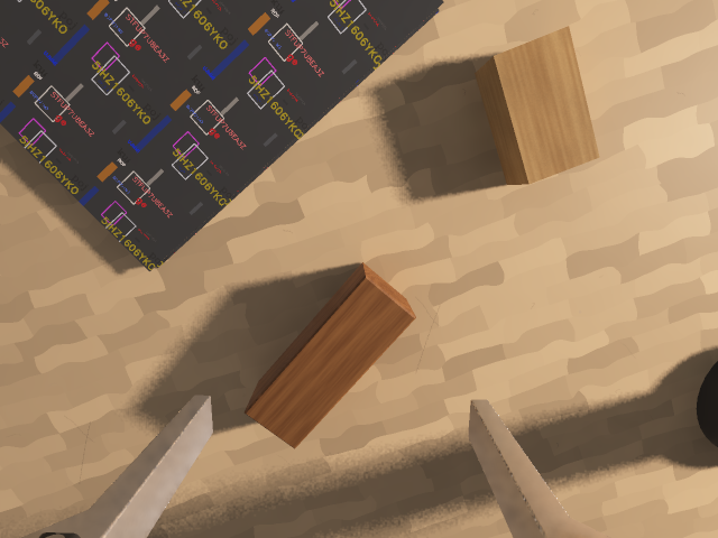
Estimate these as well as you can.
Q: Relative to the camera, is the spot at (311, 526) farther off than the book at pixel (181, 96)? Answer yes or no.
A: yes
Q: quick check: the block at pixel (330, 355) or the spot at (212, 527) closer to cam?
A: The block at pixel (330, 355), I think.
Q: please estimate depth for the spot at (502, 66)
Answer in inches. Round it.
A: Looks like 7 inches.
